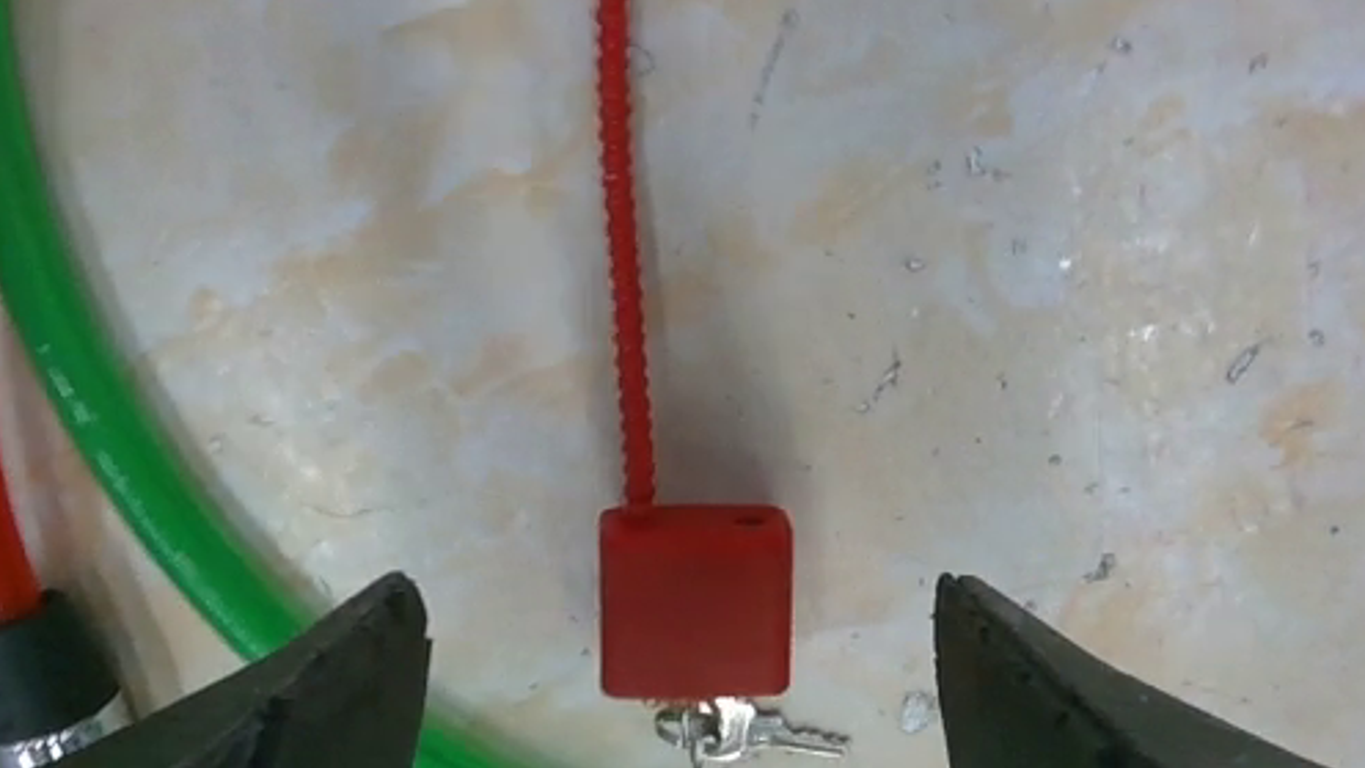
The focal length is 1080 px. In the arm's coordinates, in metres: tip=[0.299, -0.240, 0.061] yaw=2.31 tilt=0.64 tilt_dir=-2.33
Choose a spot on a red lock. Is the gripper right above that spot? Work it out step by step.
Red lock: at (697, 576)
Where the gripper would land: (697, 539)
Error right in the image ≈ 0.000 m
Error up in the image ≈ -0.006 m
Image right, in the arm's axes = (cos(yaw), sin(yaw)) = (cos(2.31), sin(2.31)) = (-0.674, 0.739)
Image up, in the arm's axes = (-sin(yaw), cos(yaw)) = (-0.739, -0.674)
Move = error right × image right + error up × image up = 0.000 × (-0.674, 0.739) + (-0.006) × (-0.739, -0.674) = (0.004, 0.004) m
Goal = tip + move = (0.299, -0.240) + (0.004, 0.004) = (0.303, -0.236) m
Distance to move = √(0.004² + 0.004²) = 0.006 m
Lined up (within 0.02 m)? 0.006 < 0.02, so yes
